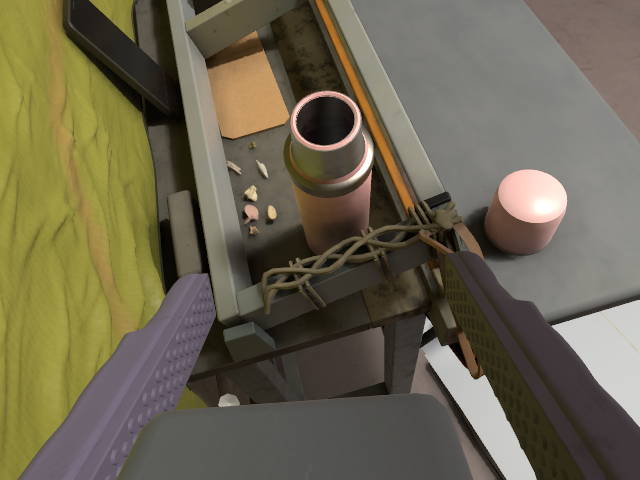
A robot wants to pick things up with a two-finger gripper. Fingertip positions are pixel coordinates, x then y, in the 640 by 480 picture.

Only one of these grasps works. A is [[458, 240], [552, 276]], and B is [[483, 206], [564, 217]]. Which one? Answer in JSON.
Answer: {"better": "B", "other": "misses"}

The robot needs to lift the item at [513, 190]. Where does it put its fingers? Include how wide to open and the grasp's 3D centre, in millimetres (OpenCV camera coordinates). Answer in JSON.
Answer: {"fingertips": [[480, 197], [570, 231]], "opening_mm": 82, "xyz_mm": [188, -24, 443]}

